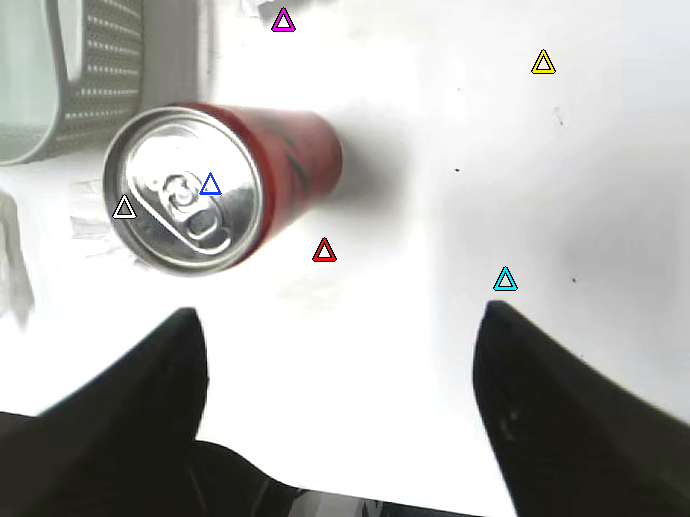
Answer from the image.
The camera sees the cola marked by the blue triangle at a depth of 0.168 m.
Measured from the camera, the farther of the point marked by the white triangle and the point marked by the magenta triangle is the point marked by the magenta triangle.
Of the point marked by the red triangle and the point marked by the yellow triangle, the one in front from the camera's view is the point marked by the yellow triangle.
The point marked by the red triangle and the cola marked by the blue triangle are 0.151 m apart.
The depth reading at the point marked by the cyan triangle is 0.299 m.
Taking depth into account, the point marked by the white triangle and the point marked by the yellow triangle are 0.215 m apart.
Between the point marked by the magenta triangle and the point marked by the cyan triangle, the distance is 0.189 m.
